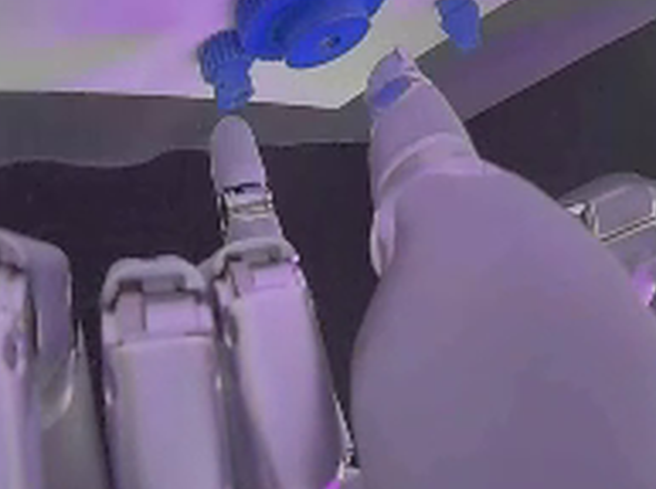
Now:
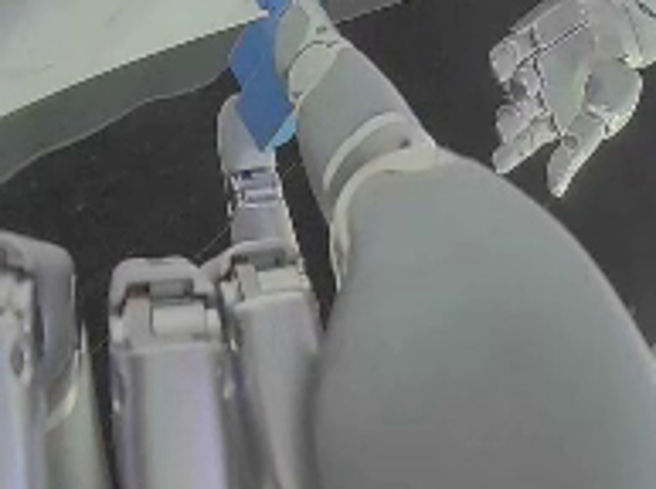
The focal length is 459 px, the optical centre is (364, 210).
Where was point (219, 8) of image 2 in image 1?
[144, 59]
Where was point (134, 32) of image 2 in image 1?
out of view
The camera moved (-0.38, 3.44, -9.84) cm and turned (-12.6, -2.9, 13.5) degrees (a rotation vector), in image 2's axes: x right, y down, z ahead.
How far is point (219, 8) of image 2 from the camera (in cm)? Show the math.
Same point in image 1: (144, 59)
Lens distortion: too large to triangulate
Depth ≈ 25.3 cm
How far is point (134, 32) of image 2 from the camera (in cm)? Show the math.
Same point in image 1: out of view, so can't triangulate
Depth ≈ 19.8 cm
